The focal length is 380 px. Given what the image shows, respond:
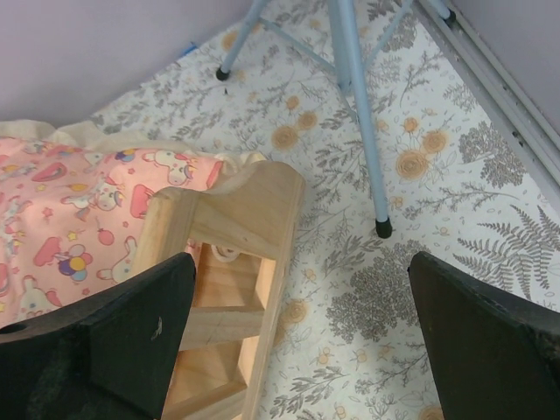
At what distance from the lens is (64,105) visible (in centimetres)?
65.3

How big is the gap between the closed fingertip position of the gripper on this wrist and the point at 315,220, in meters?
0.356

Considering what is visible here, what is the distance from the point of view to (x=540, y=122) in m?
0.465

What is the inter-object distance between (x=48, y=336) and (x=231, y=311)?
0.802 feet

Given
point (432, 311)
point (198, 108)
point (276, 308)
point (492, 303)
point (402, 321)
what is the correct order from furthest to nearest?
point (198, 108)
point (402, 321)
point (276, 308)
point (432, 311)
point (492, 303)

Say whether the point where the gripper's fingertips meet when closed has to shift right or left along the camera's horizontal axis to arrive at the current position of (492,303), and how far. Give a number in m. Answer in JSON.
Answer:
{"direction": "right", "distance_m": 0.042}

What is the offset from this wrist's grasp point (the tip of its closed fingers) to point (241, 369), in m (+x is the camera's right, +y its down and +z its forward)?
(-0.046, 0.133, 0.214)

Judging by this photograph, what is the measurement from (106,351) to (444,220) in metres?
0.432

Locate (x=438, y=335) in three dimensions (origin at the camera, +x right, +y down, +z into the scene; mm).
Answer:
(50, 40, 115)

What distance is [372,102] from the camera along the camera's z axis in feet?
1.683

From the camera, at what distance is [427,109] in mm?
484

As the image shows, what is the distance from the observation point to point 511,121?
18.02 inches

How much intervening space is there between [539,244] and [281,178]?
30.2 centimetres

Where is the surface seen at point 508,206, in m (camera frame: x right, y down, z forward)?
(0.268, -0.004, 0.425)

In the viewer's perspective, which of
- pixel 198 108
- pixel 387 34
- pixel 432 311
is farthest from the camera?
pixel 198 108

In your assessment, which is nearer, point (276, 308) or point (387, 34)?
point (276, 308)

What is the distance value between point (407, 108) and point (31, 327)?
495mm

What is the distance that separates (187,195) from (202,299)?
0.719ft

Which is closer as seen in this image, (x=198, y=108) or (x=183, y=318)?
(x=183, y=318)

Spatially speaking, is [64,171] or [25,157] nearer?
[64,171]

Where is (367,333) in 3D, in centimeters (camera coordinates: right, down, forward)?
(10.6, 14.9, 44.7)

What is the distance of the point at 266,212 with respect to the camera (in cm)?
34.2

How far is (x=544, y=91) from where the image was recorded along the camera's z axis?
44.5 cm

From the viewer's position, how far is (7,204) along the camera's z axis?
393mm

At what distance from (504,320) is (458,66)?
0.497 m

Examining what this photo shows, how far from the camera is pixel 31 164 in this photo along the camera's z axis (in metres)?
0.440

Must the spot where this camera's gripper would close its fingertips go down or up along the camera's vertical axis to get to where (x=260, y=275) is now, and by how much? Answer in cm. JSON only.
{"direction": "down", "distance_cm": 4.5}
